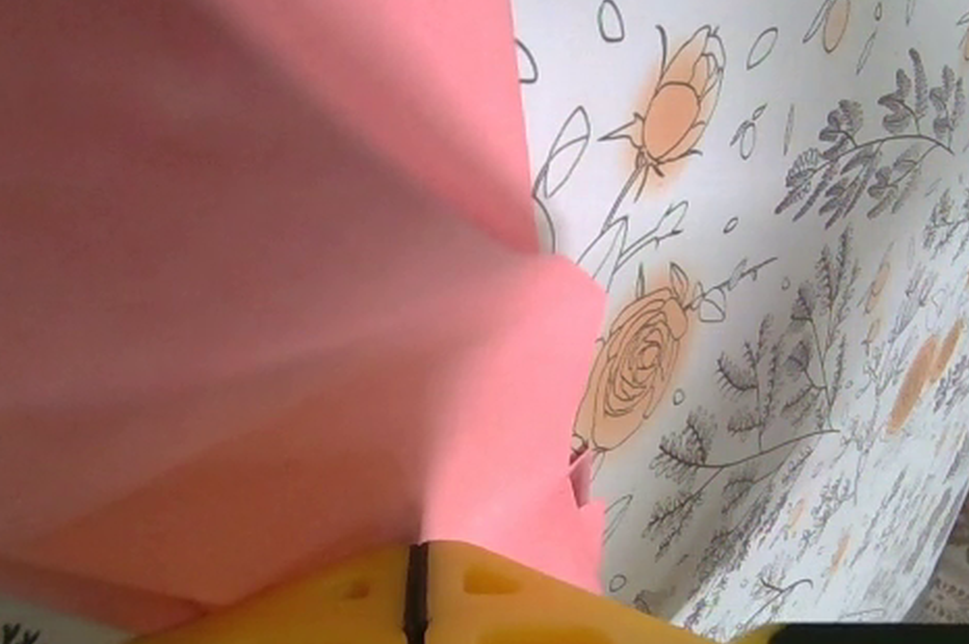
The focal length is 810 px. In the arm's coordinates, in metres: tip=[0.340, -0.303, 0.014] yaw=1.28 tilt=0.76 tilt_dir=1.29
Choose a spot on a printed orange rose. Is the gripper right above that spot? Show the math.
Printed orange rose: pixel (641, 352)
Spot straight below the gripper: (403, 571)
Gap right in the picture: about 0.049 m
Gap up in the picture: about 0.010 m
Picture right, in the arm's axes = (cos(yaw), sin(yaw)) = (cos(1.28), sin(1.28)) = (0.287, 0.958)
Picture up, in the arm's axes = (-sin(yaw), cos(yaw)) = (-0.958, 0.287)
Move = gap right * picture right + gap up * picture up = 0.049 * (0.287, 0.958) + 0.010 * (-0.958, 0.287) = (0.004, 0.050) m
Target = tip + move = (0.340, -0.303) + (0.004, 0.050) = (0.344, -0.253) m
Length of the move = sqrt(0.004^2 + 0.050^2) = 0.050 m
Lined up (within 0.02 m)? 0.050 >= 0.02, so no
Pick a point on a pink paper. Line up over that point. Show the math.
Pink paper: pixel (146, 302)
Spot straight below the gripper: (403, 571)
Gap right in the picture: about -0.026 m
Gap up in the picture: about 0.045 m
Picture right, in the arm's axes = (cos(yaw), sin(yaw)) = (cos(1.28), sin(1.28)) = (0.287, 0.958)
Picture up, in the arm's axes = (-sin(yaw), cos(yaw)) = (-0.958, 0.287)
Move = gap right * picture right + gap up * picture up = -0.026 * (0.287, 0.958) + 0.045 * (-0.958, 0.287) = (-0.051, -0.012) m
Target = tip + move = (0.340, -0.303) + (-0.051, -0.012) = (0.289, -0.315) m
Length of the move = sqrt((-0.051)^2 + (-0.012)^2) = 0.052 m
Lined up before the move (within 0.02 m)? 0.052 >= 0.02, so no
